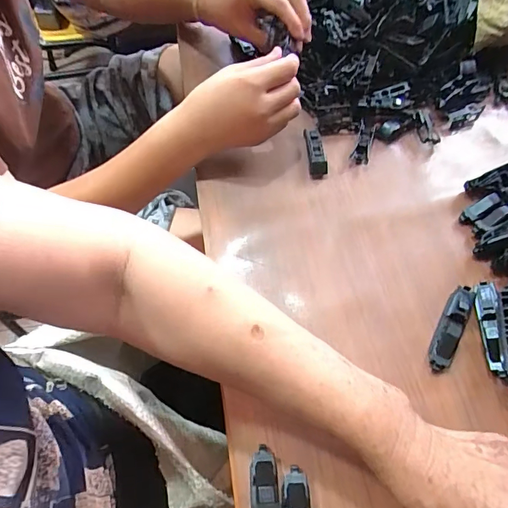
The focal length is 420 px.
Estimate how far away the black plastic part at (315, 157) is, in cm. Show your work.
Edges: (312, 129), (320, 179)
Physical size ≈ 5.5 cm
Size in pixels = sqrt((320 - 312)^2 + (179 - 129)^2) = 51 px
Depth = focal length * physical size / size in pixels = 420 * 5.5 / 51 = 45.3 cm
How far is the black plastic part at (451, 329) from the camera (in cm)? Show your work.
Edges: (467, 286), (433, 372)
Physical size ≈ 7.8 cm
Size in pixels = sqrt((467 - 433)^2 + (372 - 286)^2) = 92 px
Depth = focal length * physical size / size in pixels = 420 * 7.8 / 92 = 35.6 cm
